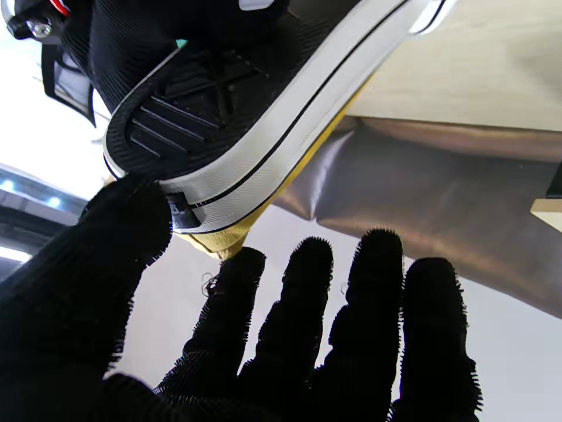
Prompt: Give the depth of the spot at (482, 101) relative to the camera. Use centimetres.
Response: about 44.4 cm

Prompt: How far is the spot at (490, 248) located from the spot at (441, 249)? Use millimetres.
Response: about 57 mm

